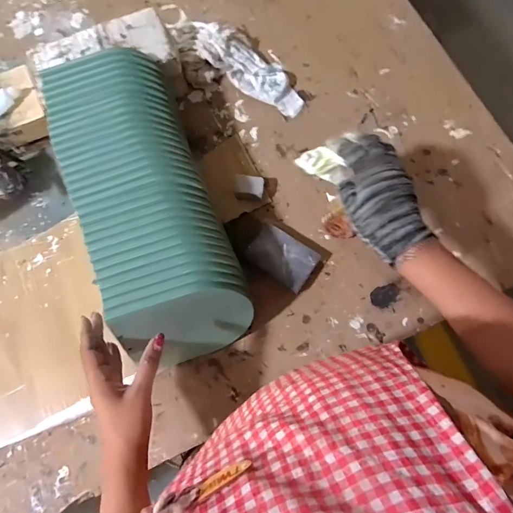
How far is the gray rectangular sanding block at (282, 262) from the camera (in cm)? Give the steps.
Edge pixels: (254, 238), (310, 276)
True size ≈ 10.3 cm
Size in the image = √((310 - 254)² + (276 - 238)²) = 68 px
Focal length ≈ 390 px
Distance from the camera = focal length · true size / size in the image = 390 · 10.3 / 68 = 59.1 cm
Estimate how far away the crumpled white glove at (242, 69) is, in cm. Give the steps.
Edge pixels: (193, 22), (299, 113)
True size ≈ 24.3 cm
Size in the image = √((299 - 193)² + (113 - 22)²) = 140 px
Distance from the camera = focal length · true size / size in the image = 390 · 24.3 / 140 = 67.7 cm
